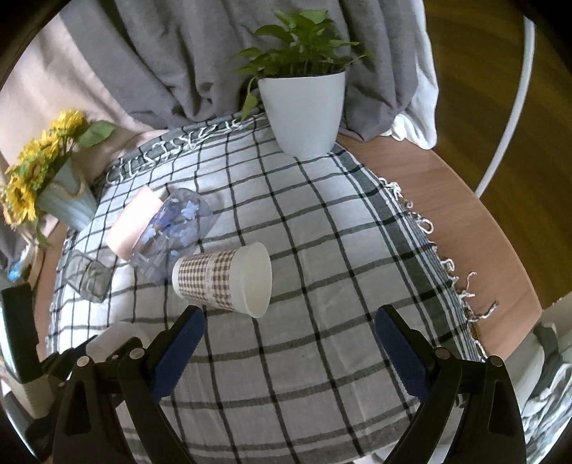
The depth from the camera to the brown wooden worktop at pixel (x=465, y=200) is 0.290 meters.
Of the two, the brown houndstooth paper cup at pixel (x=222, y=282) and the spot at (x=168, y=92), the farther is the spot at (x=168, y=92).
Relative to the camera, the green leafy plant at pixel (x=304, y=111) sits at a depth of 0.279 meters.
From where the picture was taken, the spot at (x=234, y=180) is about 0.351 meters away.
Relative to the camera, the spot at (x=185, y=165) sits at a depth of 0.405 meters.
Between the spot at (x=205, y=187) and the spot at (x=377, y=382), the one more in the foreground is the spot at (x=377, y=382).
